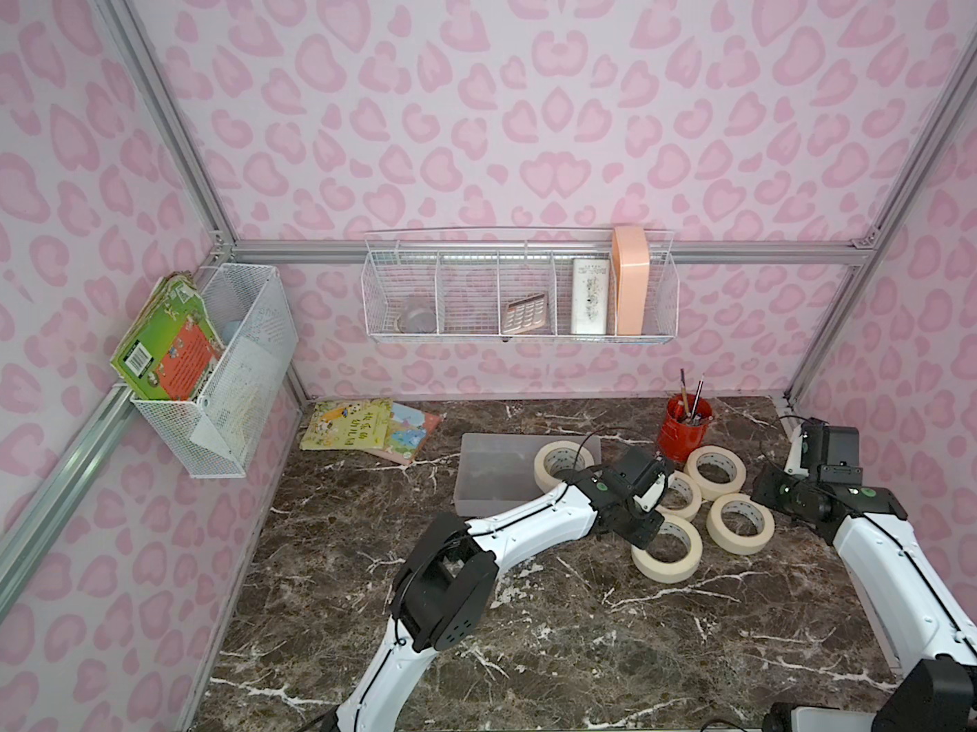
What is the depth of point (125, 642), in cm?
73.8
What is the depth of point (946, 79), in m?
0.780
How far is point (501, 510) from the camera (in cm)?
102.5
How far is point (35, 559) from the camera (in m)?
0.557
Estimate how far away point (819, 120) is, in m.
0.825
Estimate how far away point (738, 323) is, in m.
1.131
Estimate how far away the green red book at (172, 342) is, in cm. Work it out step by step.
Real size ≈ 14.0 cm
Opposite edges: (133, 317), (211, 366)
Size in pixels = √((211 - 133)² + (366 - 317)²) = 92 px
Focal length ≈ 520 px
Depth = focal length × real size / size in pixels = 520 × 14.0 / 92 = 79.1 cm
